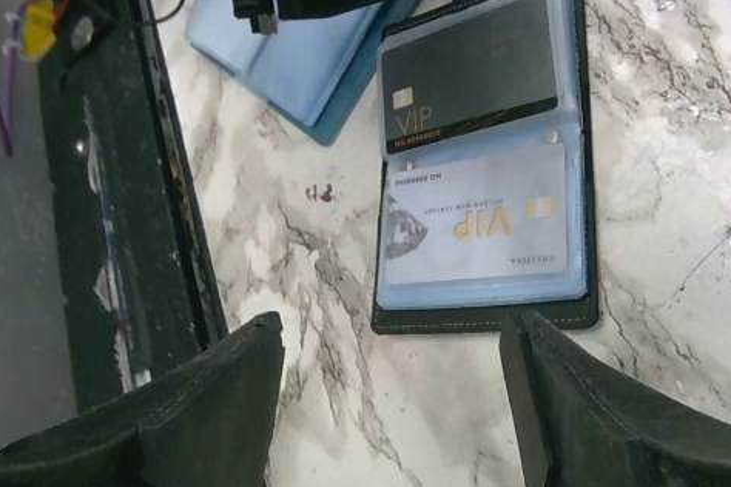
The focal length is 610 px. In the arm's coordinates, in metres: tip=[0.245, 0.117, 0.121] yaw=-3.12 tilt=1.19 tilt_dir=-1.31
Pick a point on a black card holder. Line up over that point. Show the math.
Black card holder: pixel (574, 313)
Where the gripper would land: (550, 356)
Error right in the image: about 0.013 m
Error up in the image: about 0.015 m
Image right, in the arm's axes = (cos(yaw), sin(yaw)) = (cos(-3.12), sin(-3.12)) = (-1.000, -0.022)
Image up, in the arm's axes = (-sin(yaw), cos(yaw)) = (0.022, -1.000)
Move = error right * image right + error up * image up = 0.013 * (-1.000, -0.022) + 0.015 * (0.022, -1.000) = (-0.013, -0.015) m
New position = tip + move = (0.245, 0.117) + (-0.013, -0.015) = (0.232, 0.102) m
Length of the move = sqrt((-0.013)^2 + (-0.015)^2) = 0.01985 m
Lined up before moving (within 0.02 m)? 0.01985 < 0.02, so yes
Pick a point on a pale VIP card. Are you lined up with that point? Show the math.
Pale VIP card: pixel (485, 218)
Where the gripper would land: (550, 356)
Error right in the image: about -0.021 m
Error up in the image: about 0.058 m
Image right, in the arm's axes = (cos(yaw), sin(yaw)) = (cos(-3.12), sin(-3.12)) = (-1.000, -0.022)
Image up, in the arm's axes = (-sin(yaw), cos(yaw)) = (0.022, -1.000)
Move = error right * image right + error up * image up = -0.021 * (-1.000, -0.022) + 0.058 * (0.022, -1.000) = (0.022, -0.058) m
New position = tip + move = (0.245, 0.117) + (0.022, -0.058) = (0.267, 0.059) m
Length of the move = sqrt(0.022^2 + (-0.058)^2) = 0.062 m
Lined up (within 0.02 m)? 0.062 >= 0.02, so no
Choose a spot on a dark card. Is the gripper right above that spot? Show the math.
Dark card: pixel (478, 74)
Where the gripper would land: (550, 356)
Error right in the image: about -0.018 m
Error up in the image: about 0.122 m
Image right, in the arm's axes = (cos(yaw), sin(yaw)) = (cos(-3.12), sin(-3.12)) = (-1.000, -0.022)
Image up, in the arm's axes = (-sin(yaw), cos(yaw)) = (0.022, -1.000)
Move = error right * image right + error up * image up = -0.018 * (-1.000, -0.022) + 0.122 * (0.022, -1.000) = (0.021, -0.122) m
New position = tip + move = (0.245, 0.117) + (0.021, -0.122) = (0.266, -0.005) m
Length of the move = sqrt(0.021^2 + (-0.122)^2) = 0.124 m
Lined up (within 0.02 m)? 0.124 >= 0.02, so no
